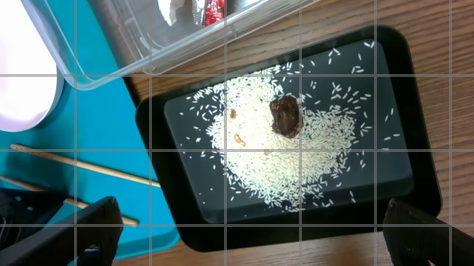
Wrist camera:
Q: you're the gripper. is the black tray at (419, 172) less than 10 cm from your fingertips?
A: No.
